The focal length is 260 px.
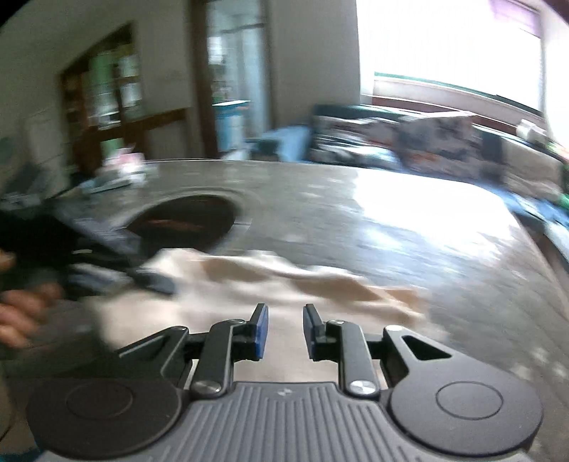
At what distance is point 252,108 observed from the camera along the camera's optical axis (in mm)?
4154

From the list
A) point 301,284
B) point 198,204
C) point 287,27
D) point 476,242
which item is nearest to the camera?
point 301,284

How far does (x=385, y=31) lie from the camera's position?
1.90m

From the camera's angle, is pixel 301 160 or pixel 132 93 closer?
pixel 301 160

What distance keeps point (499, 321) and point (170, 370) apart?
28.7 cm

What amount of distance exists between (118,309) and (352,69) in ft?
7.23

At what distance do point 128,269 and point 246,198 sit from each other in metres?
0.29

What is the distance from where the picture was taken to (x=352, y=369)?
0.208 ft

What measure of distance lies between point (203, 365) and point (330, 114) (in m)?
2.13

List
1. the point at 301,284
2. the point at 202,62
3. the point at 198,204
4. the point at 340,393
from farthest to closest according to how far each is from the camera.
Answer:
1. the point at 202,62
2. the point at 198,204
3. the point at 301,284
4. the point at 340,393

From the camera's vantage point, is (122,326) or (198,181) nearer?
(122,326)

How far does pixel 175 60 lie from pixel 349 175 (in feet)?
8.71

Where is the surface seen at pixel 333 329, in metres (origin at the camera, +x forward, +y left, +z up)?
(0.096, -0.019, -0.032)

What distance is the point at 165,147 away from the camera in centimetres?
255.3

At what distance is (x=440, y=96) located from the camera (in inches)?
77.10

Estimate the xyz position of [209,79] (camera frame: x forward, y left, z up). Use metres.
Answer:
(2.247, 0.777, 1.716)

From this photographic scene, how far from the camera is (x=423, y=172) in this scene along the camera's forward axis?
5.213ft

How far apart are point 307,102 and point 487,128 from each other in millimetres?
1567

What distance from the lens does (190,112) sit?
234.4 cm

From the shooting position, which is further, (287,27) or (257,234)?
(287,27)

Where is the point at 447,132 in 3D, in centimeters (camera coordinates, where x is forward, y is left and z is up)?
(148.6, -116.2, 81.0)

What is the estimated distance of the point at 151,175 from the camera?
2.108ft

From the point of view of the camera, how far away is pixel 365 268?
28.2 centimetres
